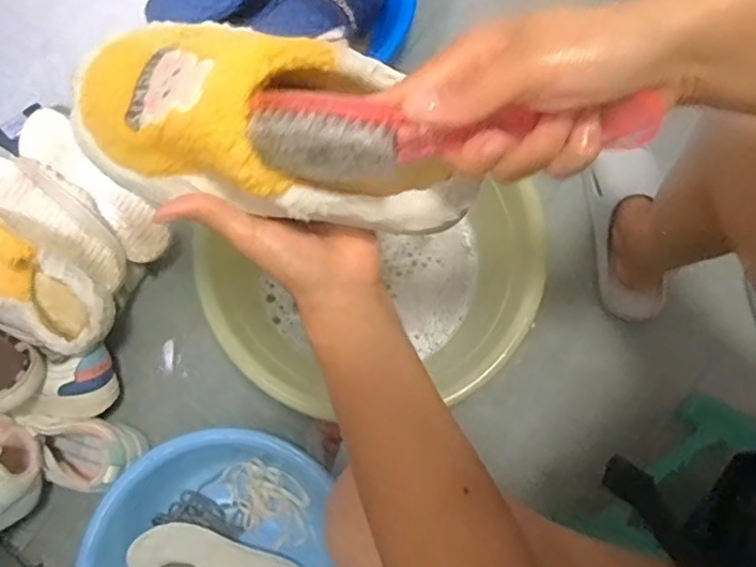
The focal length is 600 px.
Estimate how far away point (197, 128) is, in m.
0.30
